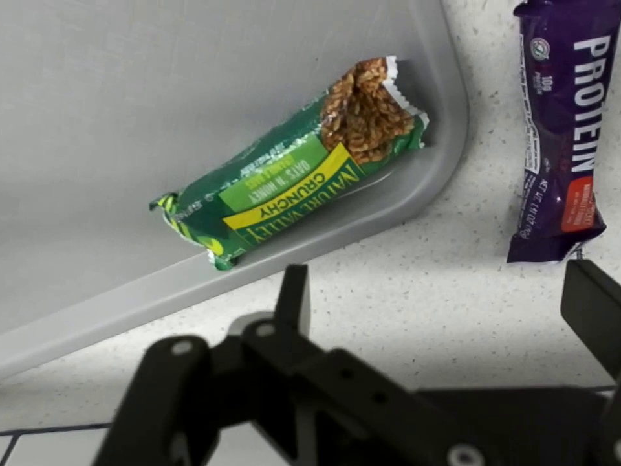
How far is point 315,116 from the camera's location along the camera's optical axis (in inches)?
7.81

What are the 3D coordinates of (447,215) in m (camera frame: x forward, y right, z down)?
(0.254, 0.075, -0.009)

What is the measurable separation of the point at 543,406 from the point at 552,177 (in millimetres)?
153

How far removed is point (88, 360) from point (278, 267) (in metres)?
0.161

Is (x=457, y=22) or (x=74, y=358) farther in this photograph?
(x=74, y=358)

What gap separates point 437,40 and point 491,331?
201mm

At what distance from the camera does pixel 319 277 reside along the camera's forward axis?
27.9cm

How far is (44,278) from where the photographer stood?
0.273 metres

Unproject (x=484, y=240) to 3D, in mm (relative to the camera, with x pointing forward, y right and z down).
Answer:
(264, 100, 4)

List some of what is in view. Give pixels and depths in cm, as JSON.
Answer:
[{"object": "purple bar", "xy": [566, 129], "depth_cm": 19.3}, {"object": "green bar", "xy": [283, 182], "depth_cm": 20.9}, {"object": "gray tray", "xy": [91, 96], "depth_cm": 21.2}]

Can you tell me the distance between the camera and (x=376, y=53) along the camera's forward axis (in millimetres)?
201

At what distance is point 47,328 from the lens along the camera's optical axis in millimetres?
290

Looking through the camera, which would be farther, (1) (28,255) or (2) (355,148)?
(1) (28,255)

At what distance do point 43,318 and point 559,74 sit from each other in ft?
0.989

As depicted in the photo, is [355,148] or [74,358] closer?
[355,148]

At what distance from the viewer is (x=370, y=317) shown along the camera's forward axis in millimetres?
298

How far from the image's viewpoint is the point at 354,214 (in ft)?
0.779

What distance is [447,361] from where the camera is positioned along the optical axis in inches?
12.81
